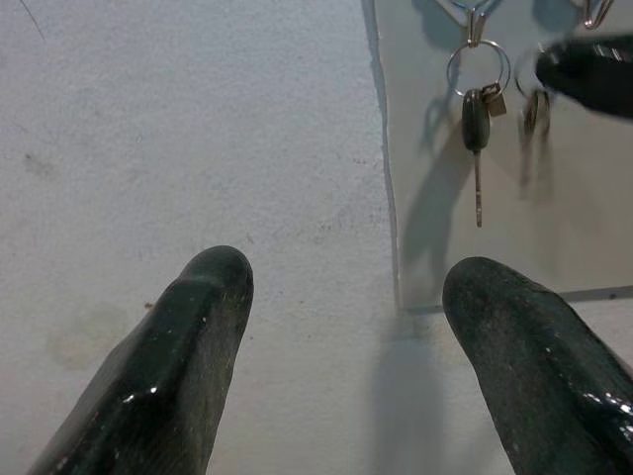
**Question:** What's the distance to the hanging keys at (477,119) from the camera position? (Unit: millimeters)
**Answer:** 221mm

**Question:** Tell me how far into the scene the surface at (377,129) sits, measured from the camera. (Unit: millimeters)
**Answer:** 257mm

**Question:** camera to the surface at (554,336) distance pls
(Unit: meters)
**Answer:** 0.066m

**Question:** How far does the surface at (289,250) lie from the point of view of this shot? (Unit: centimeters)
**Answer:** 28.9cm

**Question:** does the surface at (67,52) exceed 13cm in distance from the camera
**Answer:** yes

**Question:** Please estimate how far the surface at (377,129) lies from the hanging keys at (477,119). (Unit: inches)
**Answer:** 2.4in

